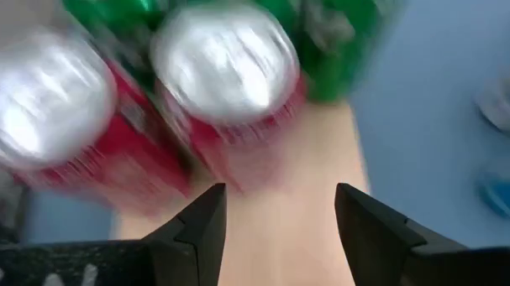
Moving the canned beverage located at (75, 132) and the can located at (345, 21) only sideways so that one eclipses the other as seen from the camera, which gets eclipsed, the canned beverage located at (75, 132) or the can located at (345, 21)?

the can

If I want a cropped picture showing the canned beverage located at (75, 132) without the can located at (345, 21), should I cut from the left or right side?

right

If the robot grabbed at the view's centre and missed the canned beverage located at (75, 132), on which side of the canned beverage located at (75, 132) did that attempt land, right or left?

right

